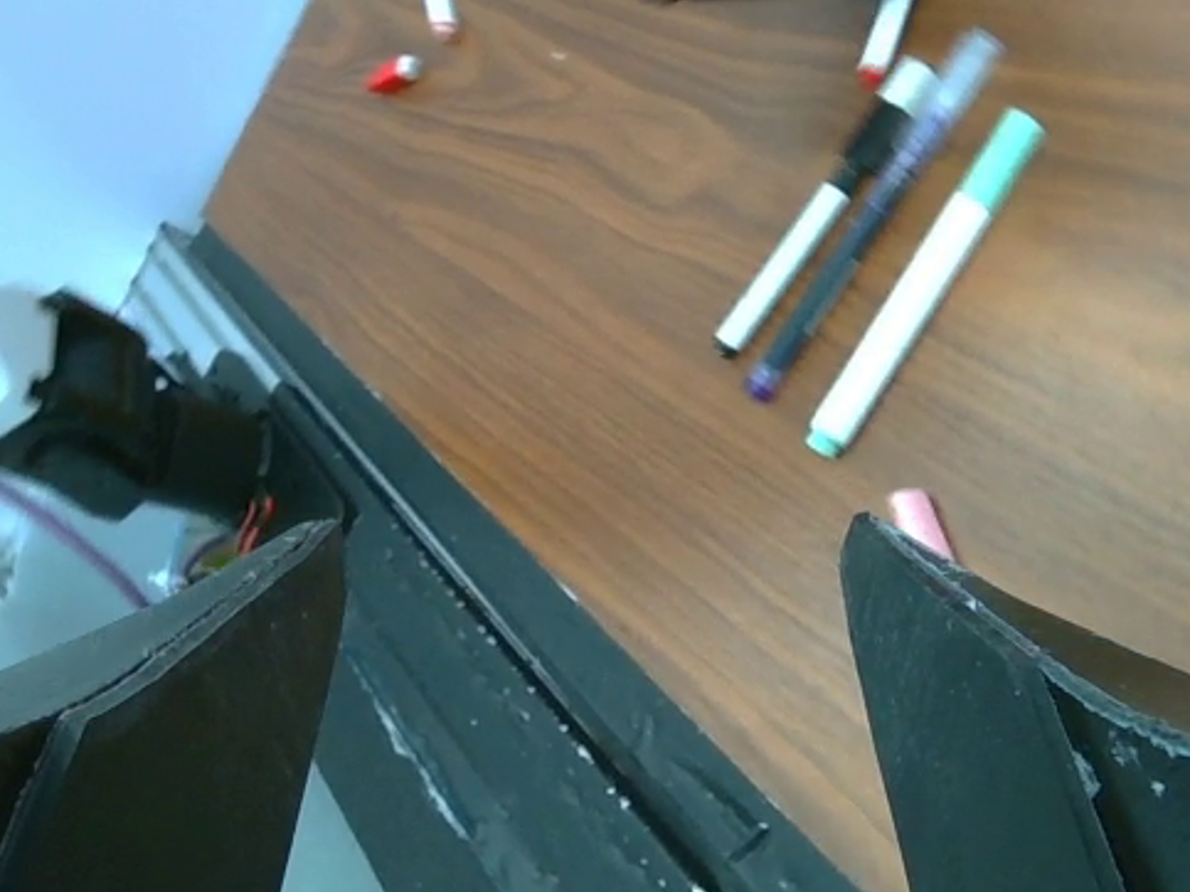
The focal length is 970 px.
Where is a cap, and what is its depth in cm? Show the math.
Pixel: (1018, 136)
Edges: (974, 201), (1029, 117)
Apparent span = sqrt((1029 - 974)**2 + (201 - 117)**2) = 100 px
Actual span ~ 3.1 cm
Depth = focal length * actual span / apparent span = 970 * 3.1 / 100 = 30.1 cm
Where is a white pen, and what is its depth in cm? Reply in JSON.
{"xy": [888, 28], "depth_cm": 34.0}
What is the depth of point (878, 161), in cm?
32.8
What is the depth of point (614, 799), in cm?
33.9
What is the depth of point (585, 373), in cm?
40.7
